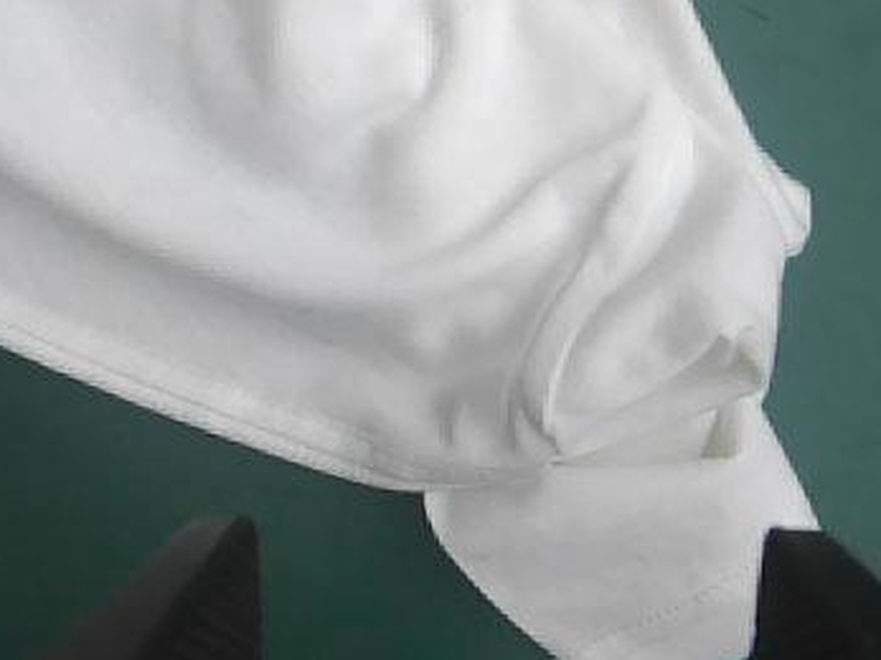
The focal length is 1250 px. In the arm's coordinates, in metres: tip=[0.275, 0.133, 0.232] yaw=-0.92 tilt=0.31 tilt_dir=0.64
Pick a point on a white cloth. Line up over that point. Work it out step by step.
White cloth: pixel (260, 77)
Spot straight below the gripper: (494, 405)
Offset right in the image ≈ -0.048 m
Offset up in the image ≈ 0.067 m
Image right, in the arm's axes = (cos(yaw), sin(yaw)) = (cos(-0.92), sin(-0.92)) = (0.606, -0.796)
Image up, in the arm's axes = (-sin(yaw), cos(yaw)) = (0.796, 0.606)
Move = offset right × image right + offset up × image up = -0.048 × (0.606, -0.796) + 0.067 × (0.796, 0.606) = (0.024, 0.079) m
New position = tip + move = (0.275, 0.133) + (0.024, 0.079) = (0.299, 0.212) m
Length of the move = √(0.024² + 0.079²) = 0.083 m
Already lined up (within 0.02 m)? 0.083 ≥ 0.02, so no
